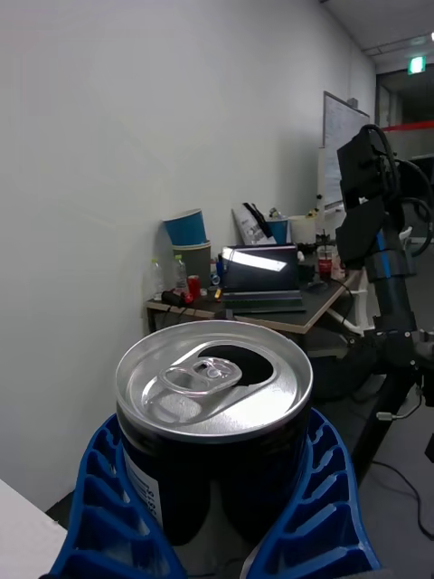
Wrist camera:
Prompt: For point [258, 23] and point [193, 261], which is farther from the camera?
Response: point [258, 23]

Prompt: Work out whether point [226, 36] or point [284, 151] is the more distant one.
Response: point [284, 151]

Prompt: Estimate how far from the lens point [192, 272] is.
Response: 1.75 metres

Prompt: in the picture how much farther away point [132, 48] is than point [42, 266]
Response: 0.22 metres

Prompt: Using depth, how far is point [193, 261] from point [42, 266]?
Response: 0.70 metres

